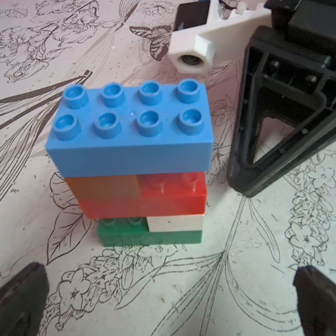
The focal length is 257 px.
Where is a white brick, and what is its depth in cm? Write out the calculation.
Location: (175, 222)
Opposite edges: (147, 224), (203, 222)
Apparent span = √((203 - 147)² + (224 - 222)²) = 56 px
True span ≈ 3.1 cm
Distance from the camera = focal length · true span / apparent span = 257 · 3.1 / 56 = 14.2 cm
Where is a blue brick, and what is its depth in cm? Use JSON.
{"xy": [131, 131], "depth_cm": 9.6}
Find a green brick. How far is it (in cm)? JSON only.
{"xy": [135, 236], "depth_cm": 15.4}
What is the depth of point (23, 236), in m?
0.17
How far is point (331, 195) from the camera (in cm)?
18.5
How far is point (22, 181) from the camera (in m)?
0.20
